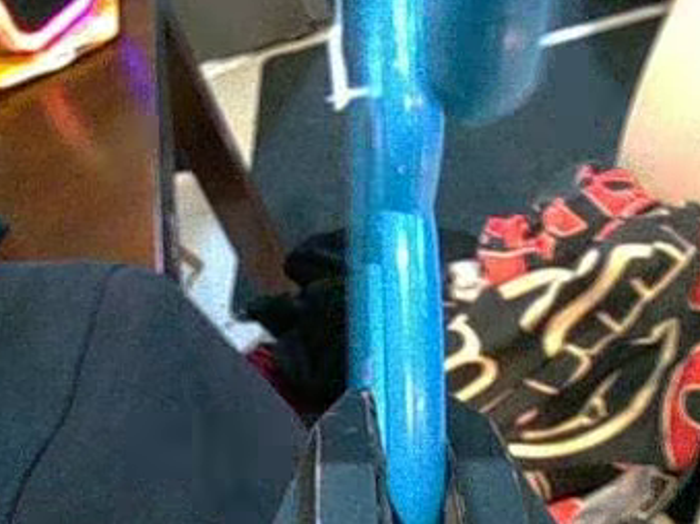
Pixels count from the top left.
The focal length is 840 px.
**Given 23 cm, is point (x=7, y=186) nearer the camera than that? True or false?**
False.

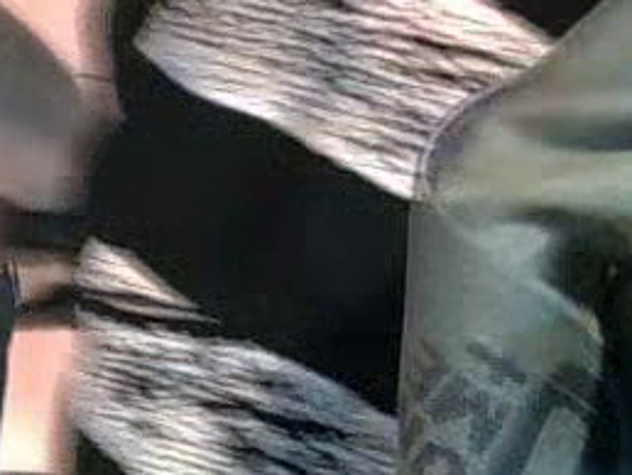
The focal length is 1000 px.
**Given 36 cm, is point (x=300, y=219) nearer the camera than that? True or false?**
True.

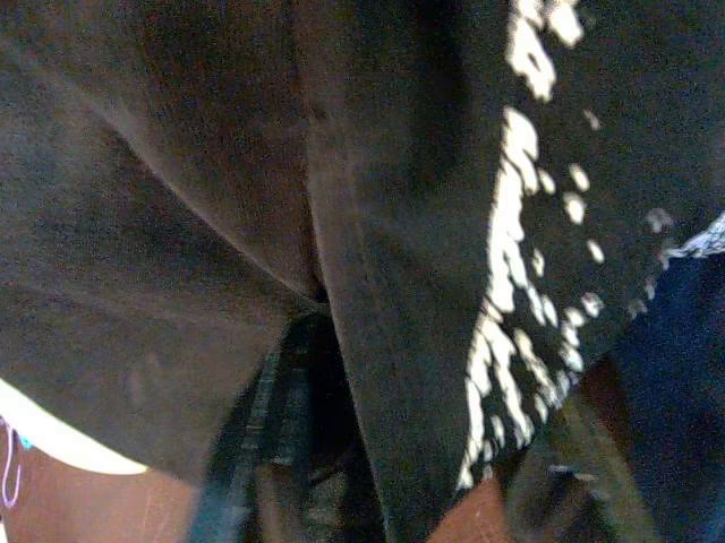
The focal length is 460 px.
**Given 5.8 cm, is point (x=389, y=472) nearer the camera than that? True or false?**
False.

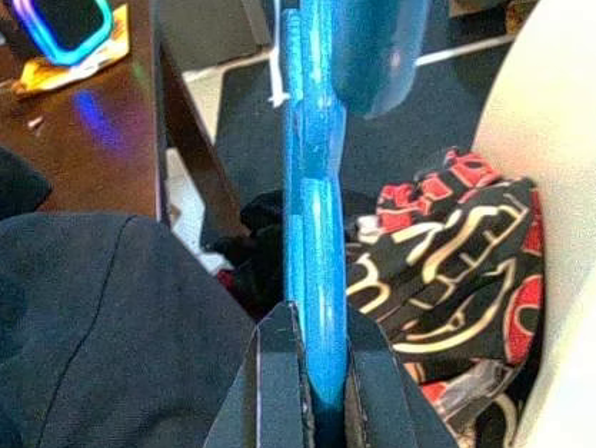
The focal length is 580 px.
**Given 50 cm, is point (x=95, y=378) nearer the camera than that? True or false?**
True.

